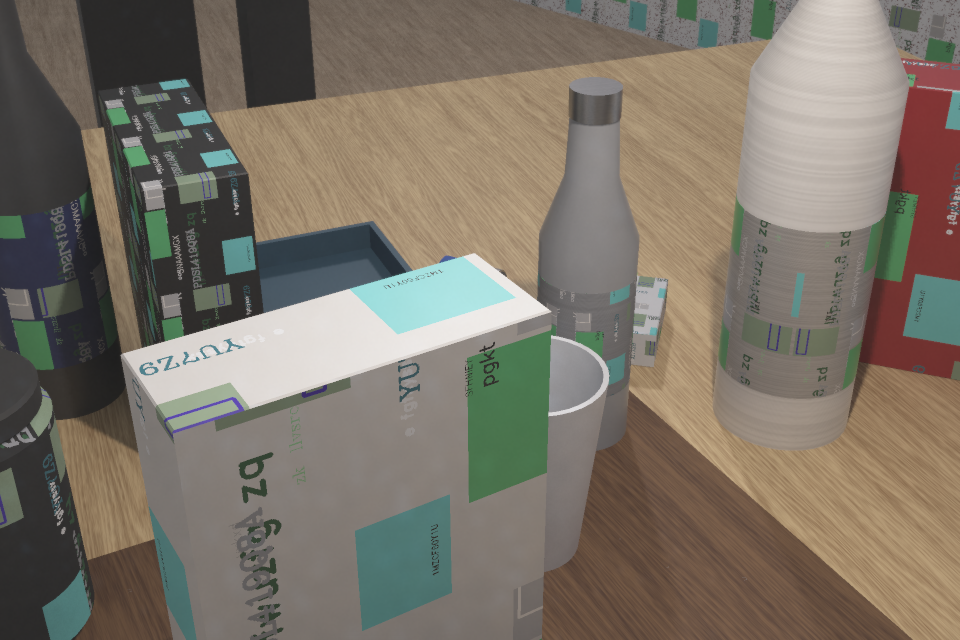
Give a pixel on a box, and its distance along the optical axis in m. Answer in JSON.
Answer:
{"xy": [180, 211], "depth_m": 0.662}

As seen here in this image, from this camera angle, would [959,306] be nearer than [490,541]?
No

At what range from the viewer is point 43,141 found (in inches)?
28.17

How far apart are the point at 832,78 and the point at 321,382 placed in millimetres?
364

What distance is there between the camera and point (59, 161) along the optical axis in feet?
2.380

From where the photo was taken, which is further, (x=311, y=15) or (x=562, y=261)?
(x=311, y=15)

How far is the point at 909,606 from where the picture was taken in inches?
25.61

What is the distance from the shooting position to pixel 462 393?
46.9 centimetres

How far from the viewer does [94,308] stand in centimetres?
78.2

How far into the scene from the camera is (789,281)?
2.333ft

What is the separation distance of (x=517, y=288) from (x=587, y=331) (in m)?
0.236

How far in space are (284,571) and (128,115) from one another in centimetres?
38.5

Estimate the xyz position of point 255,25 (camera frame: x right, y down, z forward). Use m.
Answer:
(-0.456, -0.598, 2.454)

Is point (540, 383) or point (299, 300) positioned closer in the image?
point (540, 383)

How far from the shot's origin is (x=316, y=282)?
0.957 metres

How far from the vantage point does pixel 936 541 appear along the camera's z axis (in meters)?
0.695

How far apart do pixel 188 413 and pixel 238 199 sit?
0.912 feet

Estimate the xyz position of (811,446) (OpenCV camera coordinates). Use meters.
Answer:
(0.211, 0.081, 0.770)
